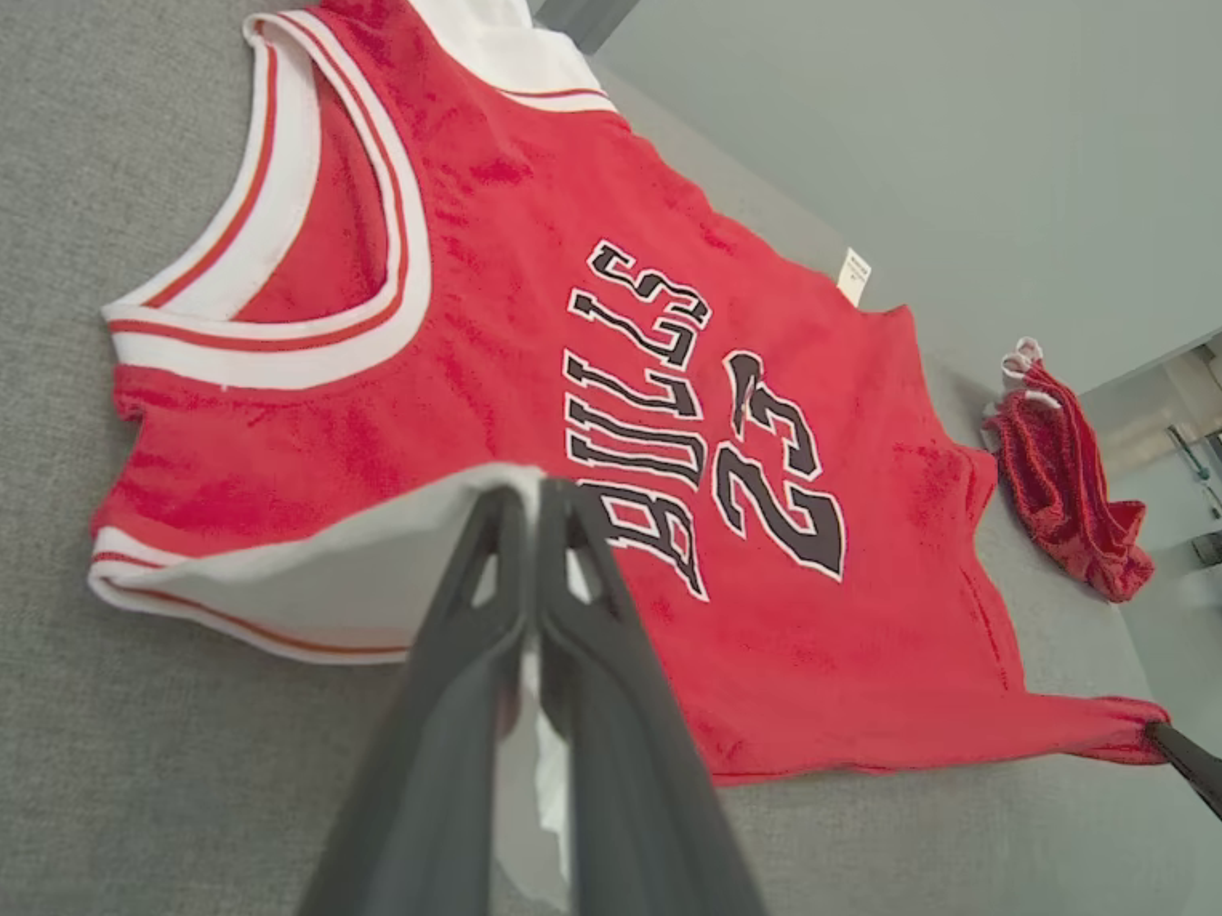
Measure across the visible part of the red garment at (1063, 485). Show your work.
True size ≈ 6.1 cm
Edge pixels: (1018, 514), (1100, 463)
Size in pixels = √((1100 − 1018)² + (514 − 463)²) = 97 px
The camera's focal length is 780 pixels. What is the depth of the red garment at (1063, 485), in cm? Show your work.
Depth = focal length × true size ÷ size in pixels = 780 × 6.1 ÷ 97 = 49.1 cm
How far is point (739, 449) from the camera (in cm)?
33.6
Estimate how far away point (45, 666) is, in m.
0.17
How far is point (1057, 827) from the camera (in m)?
0.41
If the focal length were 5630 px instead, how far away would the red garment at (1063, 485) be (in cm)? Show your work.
Depth = focal length × true size ÷ size in pixels = 5630 × 6.1 ÷ 97 = 354.1 cm
